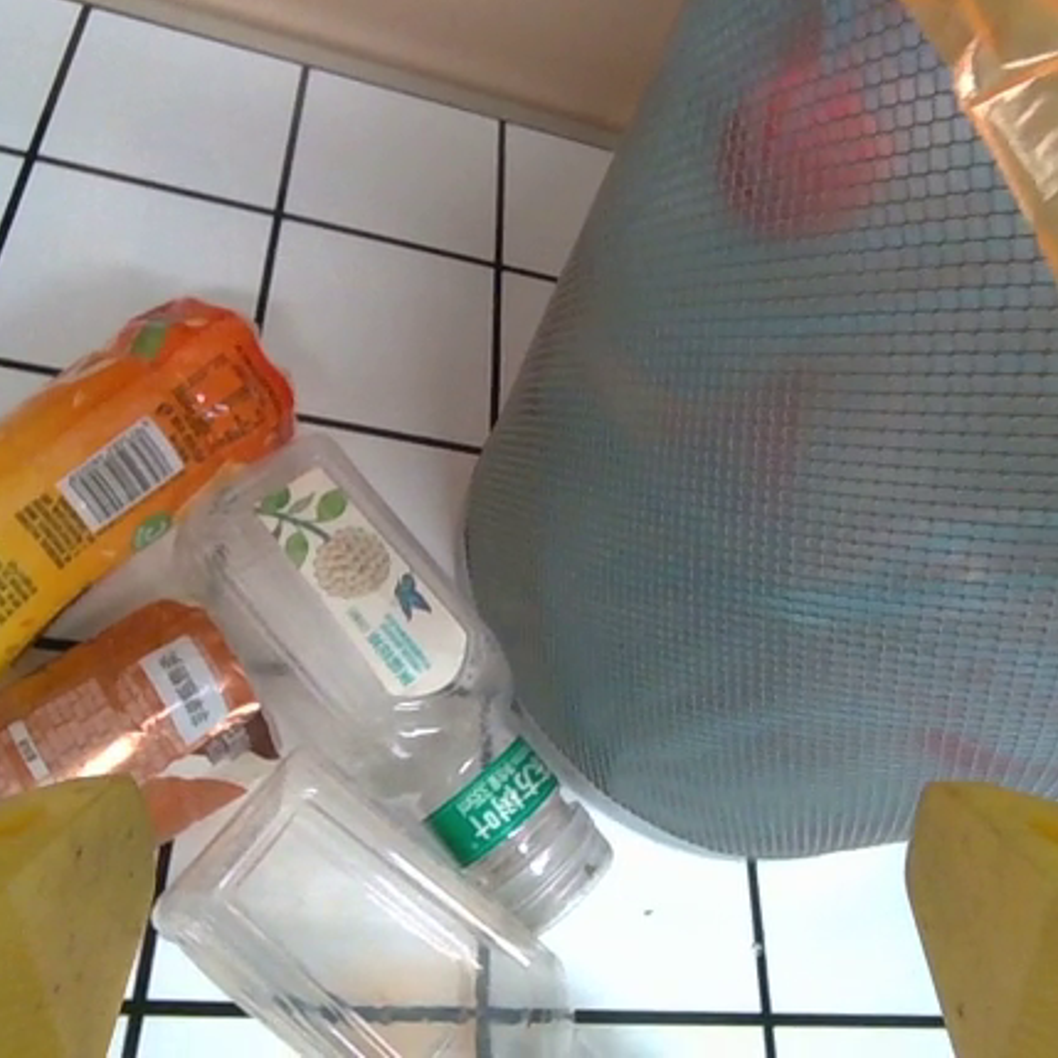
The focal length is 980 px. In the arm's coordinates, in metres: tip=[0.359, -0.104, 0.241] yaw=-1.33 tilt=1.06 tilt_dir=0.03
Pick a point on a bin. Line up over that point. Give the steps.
Bin: pixel (842, 492)
Where the gripper would land: (245, 994)
Offset right in the picture ≈ 0.069 m
Offset up in the picture ≈ 0.067 m
Picture right, in the arm's axes = (cos(yaw), sin(yaw)) = (cos(-1.33), sin(-1.33)) = (0.238, -0.971)
Picture up, in the arm's axes = (-sin(yaw), cos(yaw)) = (0.971, 0.238)
Move = offset right × picture right + offset up × picture up = 0.069 × (0.238, -0.971) + 0.067 × (0.971, 0.238) = (0.081, -0.051) m
Goal = tip + move = (0.359, -0.104) + (0.081, -0.051) = (0.440, -0.155) m
Distance to move = √(0.081² + (-0.051)²) = 0.096 m
Already lined up (within 0.02 m)? 0.096 ≥ 0.02, so no
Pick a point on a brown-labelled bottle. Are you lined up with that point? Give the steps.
Brown-labelled bottle: pixel (53, 726)
Where the gripper would land: (245, 994)
Offset right in the picture ≈ -0.061 m
Offset up in the picture ≈ 0.053 m
Picture right, in the arm's axes = (cos(yaw), sin(yaw)) = (cos(-1.33), sin(-1.33)) = (0.238, -0.971)
Picture up, in the arm's axes = (-sin(yaw), cos(yaw)) = (0.971, 0.238)
Move = offset right × picture right + offset up × picture up = -0.061 × (0.238, -0.971) + 0.053 × (0.971, 0.238) = (0.037, 0.072) m
Goal = tip + move = (0.359, -0.104) + (0.037, 0.072) = (0.396, -0.032) m
Distance to move = √(0.037² + 0.072²) = 0.081 m
Lined up (within 0.02 m)? 0.081 ≥ 0.02, so no
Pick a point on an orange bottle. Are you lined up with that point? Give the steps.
Orange bottle: pixel (65, 492)
Where the gripper would land: (245, 994)
Offset right in the picture ≈ -0.074 m
Offset up in the picture ≈ 0.119 m
Picture right, in the arm's axes = (cos(yaw), sin(yaw)) = (cos(-1.33), sin(-1.33)) = (0.238, -0.971)
Picture up, in the arm's axes = (-sin(yaw), cos(yaw)) = (0.971, 0.238)
Move = offset right × picture right + offset up × picture up = -0.074 × (0.238, -0.971) + 0.119 × (0.971, 0.238) = (0.098, 0.100) m
Goal = tip + move = (0.359, -0.104) + (0.098, 0.100) = (0.457, -0.004) m
Distance to move = √(0.098² + 0.100²) = 0.140 m
Lined up (within 0.02 m)? 0.140 ≥ 0.02, so no
